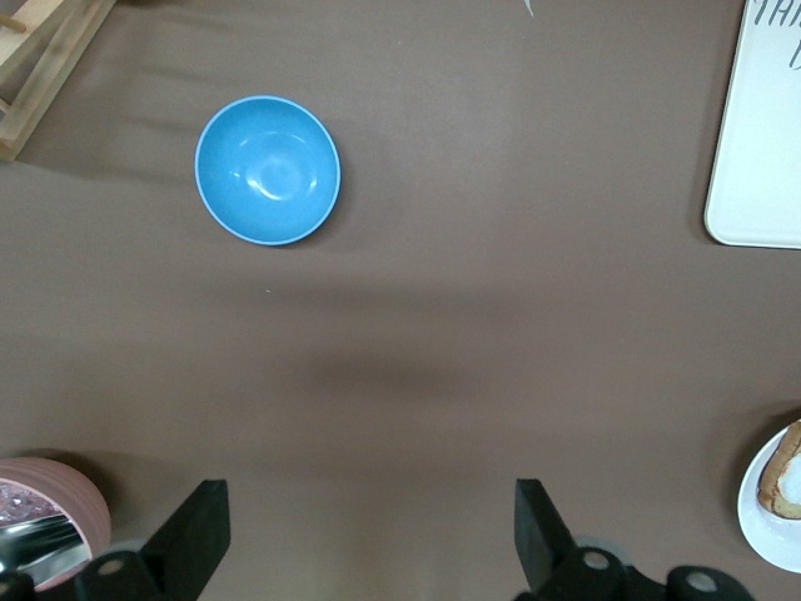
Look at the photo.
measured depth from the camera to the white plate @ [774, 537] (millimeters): 594
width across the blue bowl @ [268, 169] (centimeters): 13.5
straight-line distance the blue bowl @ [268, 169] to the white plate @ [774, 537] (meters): 0.738
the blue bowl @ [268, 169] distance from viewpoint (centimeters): 49.2
